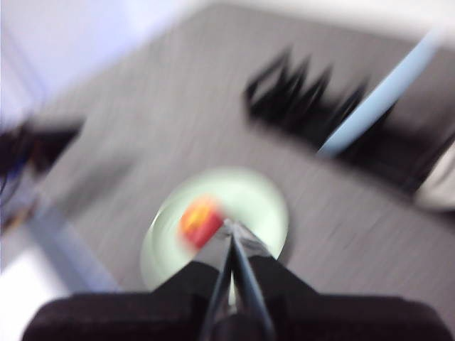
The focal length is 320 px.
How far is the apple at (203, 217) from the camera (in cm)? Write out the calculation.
Physical size ≈ 6.8 cm
Edges: (182, 241), (216, 204)
Apparent size = sqrt((216 - 182)^2 + (241 - 204)^2) = 50 px
Distance = focal length * physical size / apparent size = 320 * 6.8 / 50 = 43.5 cm
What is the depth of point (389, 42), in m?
0.708
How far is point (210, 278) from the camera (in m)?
0.087
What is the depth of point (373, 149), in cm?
52.4
